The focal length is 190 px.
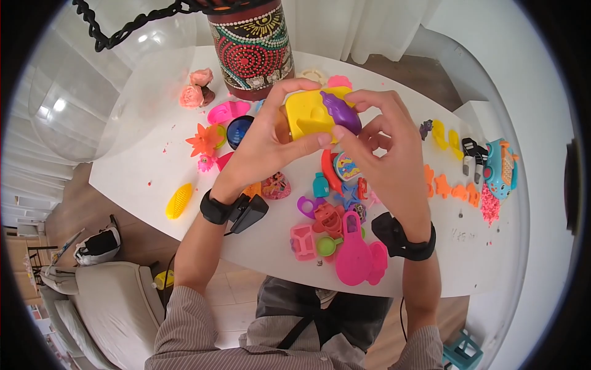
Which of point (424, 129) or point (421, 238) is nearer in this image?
point (421, 238)

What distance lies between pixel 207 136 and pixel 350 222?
299 mm

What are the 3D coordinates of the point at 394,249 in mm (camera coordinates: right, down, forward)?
(133, 81, 209)

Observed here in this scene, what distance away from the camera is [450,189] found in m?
0.319

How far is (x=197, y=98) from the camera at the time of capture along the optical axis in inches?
11.37

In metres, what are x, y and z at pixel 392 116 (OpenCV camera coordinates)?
(0.093, -0.064, 0.148)

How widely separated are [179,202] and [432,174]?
508mm

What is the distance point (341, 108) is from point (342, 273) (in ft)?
0.843

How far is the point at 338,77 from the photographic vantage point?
0.356 m

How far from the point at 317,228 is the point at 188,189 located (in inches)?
9.45

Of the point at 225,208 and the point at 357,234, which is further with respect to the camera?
the point at 357,234

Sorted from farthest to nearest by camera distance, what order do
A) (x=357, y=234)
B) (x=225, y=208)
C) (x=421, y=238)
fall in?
(x=357, y=234), (x=225, y=208), (x=421, y=238)

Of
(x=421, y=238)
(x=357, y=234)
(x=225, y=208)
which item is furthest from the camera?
(x=357, y=234)

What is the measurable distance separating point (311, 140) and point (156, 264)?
3.655ft

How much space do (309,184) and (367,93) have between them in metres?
0.203

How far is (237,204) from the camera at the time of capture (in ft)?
0.852

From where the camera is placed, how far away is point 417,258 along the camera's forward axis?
7.07 inches

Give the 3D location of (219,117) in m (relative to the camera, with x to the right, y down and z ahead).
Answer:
(-0.141, -0.134, 0.334)

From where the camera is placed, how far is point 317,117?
0.202m

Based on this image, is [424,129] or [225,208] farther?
[424,129]

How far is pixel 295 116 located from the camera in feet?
0.656

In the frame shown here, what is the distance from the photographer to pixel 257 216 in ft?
0.871

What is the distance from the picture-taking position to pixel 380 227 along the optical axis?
0.224 m
